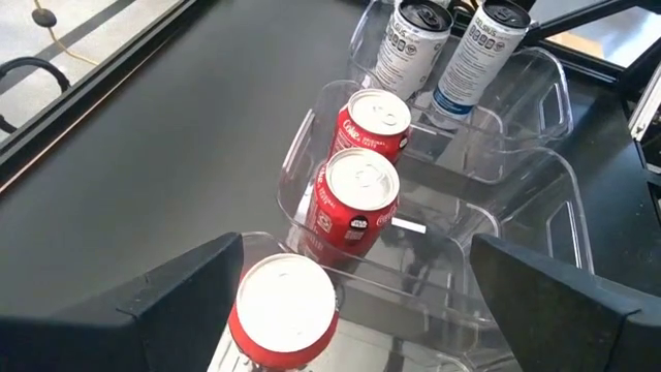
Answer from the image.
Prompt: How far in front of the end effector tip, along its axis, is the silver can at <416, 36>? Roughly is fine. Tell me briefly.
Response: Still 10 inches.

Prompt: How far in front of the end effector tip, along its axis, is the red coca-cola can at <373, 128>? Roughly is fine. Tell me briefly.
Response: Still 7 inches.

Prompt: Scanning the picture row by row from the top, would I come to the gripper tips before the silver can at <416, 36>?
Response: No.

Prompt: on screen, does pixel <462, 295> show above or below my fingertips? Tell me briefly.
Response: In the camera image, pixel <462, 295> is below the fingertips.

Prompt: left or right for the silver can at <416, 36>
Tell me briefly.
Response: Should be right.

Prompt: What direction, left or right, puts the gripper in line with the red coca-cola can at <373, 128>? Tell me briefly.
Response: Right, no doubt.

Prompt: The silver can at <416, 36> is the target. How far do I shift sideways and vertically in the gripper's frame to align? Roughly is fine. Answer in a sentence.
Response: You'd move 3 inches right and 3 inches up.

